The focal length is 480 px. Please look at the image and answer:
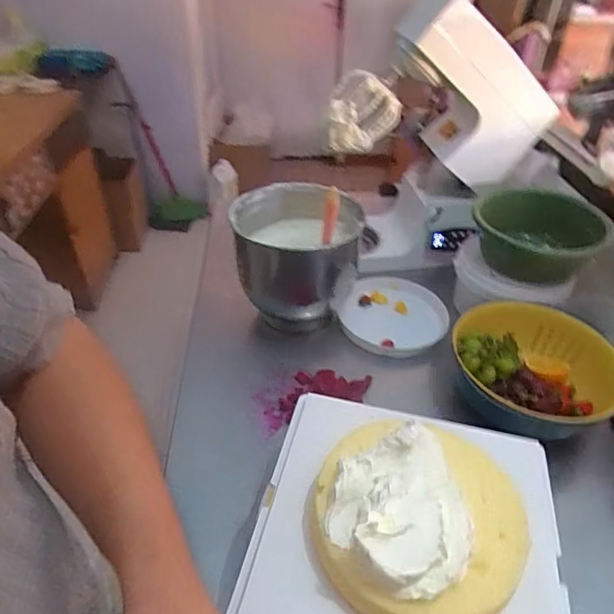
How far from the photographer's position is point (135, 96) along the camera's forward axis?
1934 millimetres

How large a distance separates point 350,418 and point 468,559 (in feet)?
0.673

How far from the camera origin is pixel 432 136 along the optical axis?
0.966m

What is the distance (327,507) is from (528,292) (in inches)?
24.46

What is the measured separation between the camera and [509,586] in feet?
1.291

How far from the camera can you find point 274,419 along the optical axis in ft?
2.382

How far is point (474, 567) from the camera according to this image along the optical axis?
39.9cm

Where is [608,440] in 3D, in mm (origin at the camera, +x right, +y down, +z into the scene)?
(454, 202, 729)

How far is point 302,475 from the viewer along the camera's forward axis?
0.565 metres

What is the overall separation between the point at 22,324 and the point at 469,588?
390 mm

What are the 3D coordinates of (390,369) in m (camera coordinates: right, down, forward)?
(0.147, 0.111, 0.850)

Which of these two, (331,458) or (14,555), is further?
(331,458)

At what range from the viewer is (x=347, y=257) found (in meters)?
0.761

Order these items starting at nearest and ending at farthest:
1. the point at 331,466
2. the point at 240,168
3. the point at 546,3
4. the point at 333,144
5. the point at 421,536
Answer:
the point at 421,536 < the point at 331,466 < the point at 333,144 < the point at 546,3 < the point at 240,168

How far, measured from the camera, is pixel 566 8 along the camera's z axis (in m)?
1.451

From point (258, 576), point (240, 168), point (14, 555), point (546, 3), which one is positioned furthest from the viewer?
point (240, 168)

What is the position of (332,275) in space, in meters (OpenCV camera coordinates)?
(0.042, -0.051, 0.787)

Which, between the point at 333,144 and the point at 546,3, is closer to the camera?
the point at 333,144

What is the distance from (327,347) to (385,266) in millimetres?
248

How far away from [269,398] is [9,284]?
1.600ft

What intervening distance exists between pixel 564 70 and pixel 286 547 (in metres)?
1.934

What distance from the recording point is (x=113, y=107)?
1943 millimetres

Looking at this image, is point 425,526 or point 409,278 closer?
point 425,526
